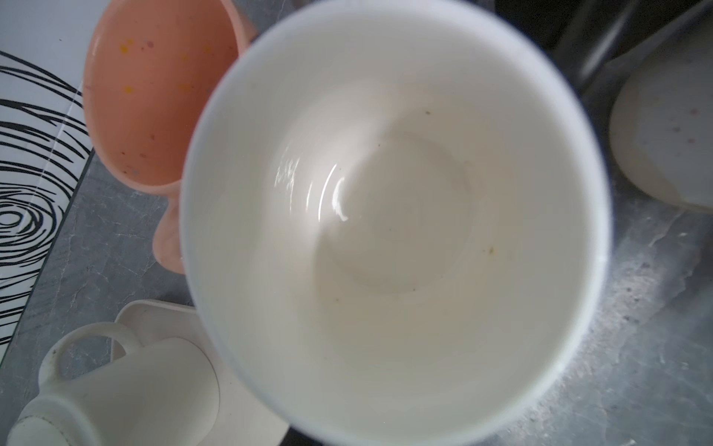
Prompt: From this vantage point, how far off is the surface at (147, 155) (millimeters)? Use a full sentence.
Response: The camera sees the surface at (147, 155) at a depth of 130 millimeters.

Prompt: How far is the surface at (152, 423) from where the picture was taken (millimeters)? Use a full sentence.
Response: From the lens, the surface at (152, 423) is about 156 millimeters away.

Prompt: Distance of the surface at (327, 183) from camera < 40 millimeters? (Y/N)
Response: N

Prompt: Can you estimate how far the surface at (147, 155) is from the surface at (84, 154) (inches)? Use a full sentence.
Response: The distance of the surface at (84, 154) from the surface at (147, 155) is about 9.8 inches.

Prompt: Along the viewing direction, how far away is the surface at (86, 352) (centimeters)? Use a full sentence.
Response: From the viewpoint of this photo, the surface at (86, 352) is 25.0 centimeters away.

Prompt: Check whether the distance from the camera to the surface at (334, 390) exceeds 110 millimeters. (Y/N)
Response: N

